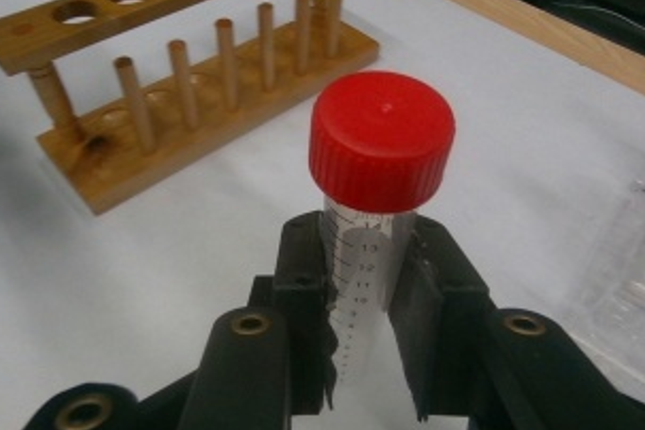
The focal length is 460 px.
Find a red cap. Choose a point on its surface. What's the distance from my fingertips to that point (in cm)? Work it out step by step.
Where the fingertips would meet: pixel (351, 254), depth ≈ 11.2 cm
Red cap: pixel (382, 118), depth ≈ 5.7 cm
Ahead = object depth - fingertip depth = 5.7 - 11.2 = -5.5 cm
Right of the fingertips ≈ -0.1 cm
Down from the fingertips ≈ -2.0 cm
Distance = sqrt(ahead^2 + right^2 + down^2) = sqrt((-5.5)^2 + (-0.1)^2 + (-2.0)^2) = 5.9 cm
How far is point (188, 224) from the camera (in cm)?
26.1
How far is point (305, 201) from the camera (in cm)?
27.5
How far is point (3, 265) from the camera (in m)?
0.239
